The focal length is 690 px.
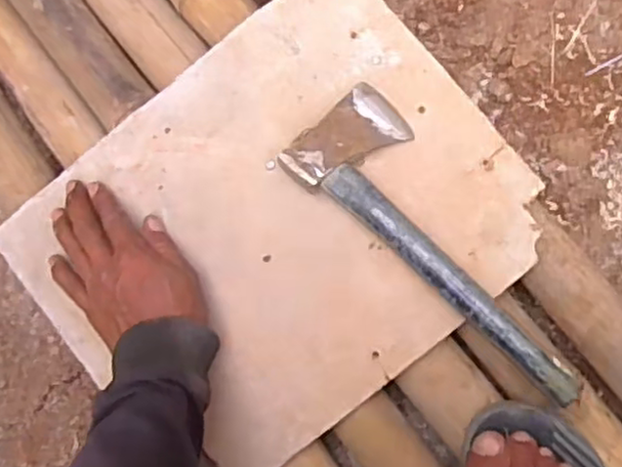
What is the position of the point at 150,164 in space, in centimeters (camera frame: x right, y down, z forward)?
(-12.8, -5.5, 55.6)

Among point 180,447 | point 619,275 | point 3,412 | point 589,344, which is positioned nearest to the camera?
point 180,447

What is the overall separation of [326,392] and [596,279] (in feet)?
0.716

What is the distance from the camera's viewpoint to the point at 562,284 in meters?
0.500

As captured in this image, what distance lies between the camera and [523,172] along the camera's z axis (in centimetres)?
50.4

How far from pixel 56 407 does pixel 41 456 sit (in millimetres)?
47

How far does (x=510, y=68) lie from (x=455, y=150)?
0.102 metres

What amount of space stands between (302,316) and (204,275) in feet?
0.267

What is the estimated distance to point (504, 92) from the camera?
0.564 metres

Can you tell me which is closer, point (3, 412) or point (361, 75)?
point (361, 75)

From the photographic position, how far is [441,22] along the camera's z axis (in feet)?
1.941

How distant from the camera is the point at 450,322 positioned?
1.666ft

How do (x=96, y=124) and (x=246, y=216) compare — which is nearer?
(x=246, y=216)

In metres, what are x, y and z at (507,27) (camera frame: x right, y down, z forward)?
(0.163, -0.171, 0.567)

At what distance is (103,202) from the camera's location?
0.551m

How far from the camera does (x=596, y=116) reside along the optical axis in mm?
557

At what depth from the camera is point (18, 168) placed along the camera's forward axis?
592 millimetres

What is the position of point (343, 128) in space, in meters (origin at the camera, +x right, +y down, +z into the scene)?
(0.024, -0.079, 0.519)

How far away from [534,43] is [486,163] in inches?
5.15

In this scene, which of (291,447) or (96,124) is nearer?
(291,447)

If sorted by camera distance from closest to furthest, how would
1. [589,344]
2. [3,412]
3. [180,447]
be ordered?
[180,447]
[589,344]
[3,412]

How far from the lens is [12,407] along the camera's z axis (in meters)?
0.674

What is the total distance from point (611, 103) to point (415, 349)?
0.259m
